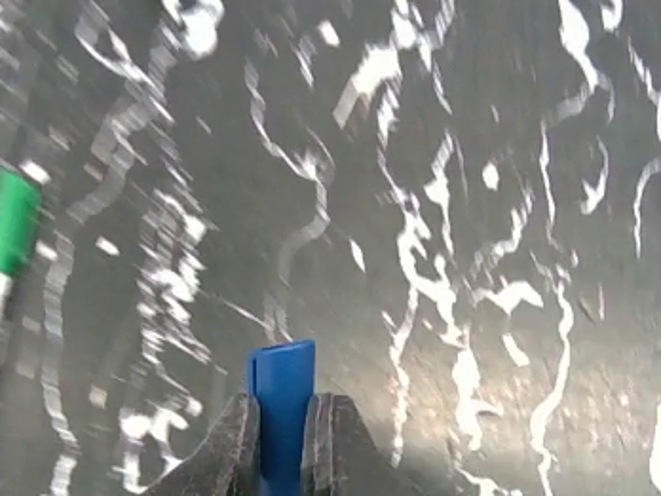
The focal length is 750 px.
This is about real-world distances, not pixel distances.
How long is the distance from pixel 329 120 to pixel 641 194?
4.84 inches

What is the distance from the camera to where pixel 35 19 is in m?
0.34

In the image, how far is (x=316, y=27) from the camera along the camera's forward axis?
319 mm

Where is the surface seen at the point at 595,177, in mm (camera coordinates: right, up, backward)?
(100, 26, -285)

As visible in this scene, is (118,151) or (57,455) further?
(118,151)

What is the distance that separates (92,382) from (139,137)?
103 mm

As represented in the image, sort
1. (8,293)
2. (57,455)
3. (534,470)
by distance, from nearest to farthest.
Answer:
(534,470)
(57,455)
(8,293)

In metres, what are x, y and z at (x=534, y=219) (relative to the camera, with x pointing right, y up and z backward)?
(0.077, 0.010, -0.284)

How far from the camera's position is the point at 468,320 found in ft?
0.91

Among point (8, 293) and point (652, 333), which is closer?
point (652, 333)

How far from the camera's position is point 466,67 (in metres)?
0.30

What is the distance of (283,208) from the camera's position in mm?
299

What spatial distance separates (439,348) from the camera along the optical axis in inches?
10.83

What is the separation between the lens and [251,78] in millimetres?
316

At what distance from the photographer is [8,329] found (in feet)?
0.99

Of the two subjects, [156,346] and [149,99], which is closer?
[156,346]

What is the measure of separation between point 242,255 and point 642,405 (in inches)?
6.25

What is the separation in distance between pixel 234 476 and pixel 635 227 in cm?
22.4

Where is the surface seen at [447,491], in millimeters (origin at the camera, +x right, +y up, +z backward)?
(42, -87, -261)

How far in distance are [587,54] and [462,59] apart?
0.05 meters

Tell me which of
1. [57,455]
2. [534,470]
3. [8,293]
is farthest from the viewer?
[8,293]

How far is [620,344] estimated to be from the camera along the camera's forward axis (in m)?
0.27
